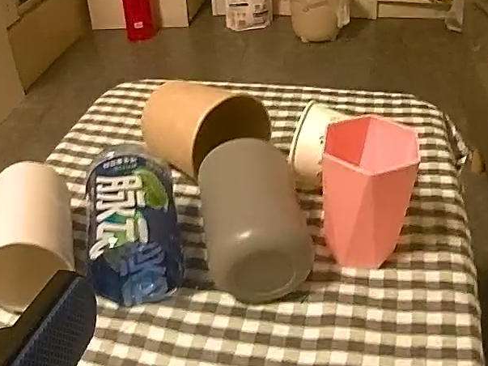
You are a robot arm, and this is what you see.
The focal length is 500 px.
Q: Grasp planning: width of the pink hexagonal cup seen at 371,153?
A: 2.3 inches
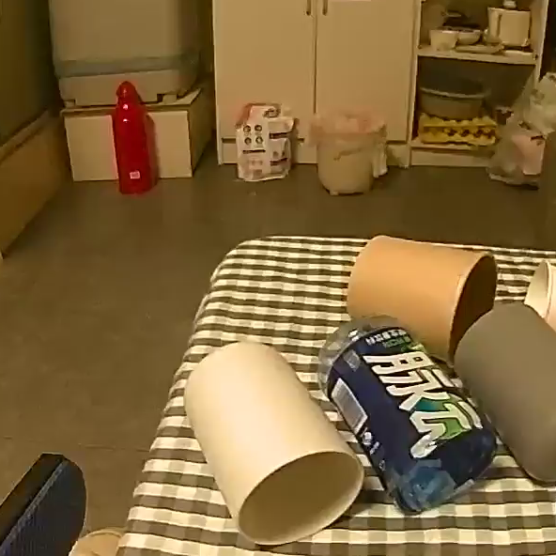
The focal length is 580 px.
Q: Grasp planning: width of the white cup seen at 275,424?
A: 2.5 inches
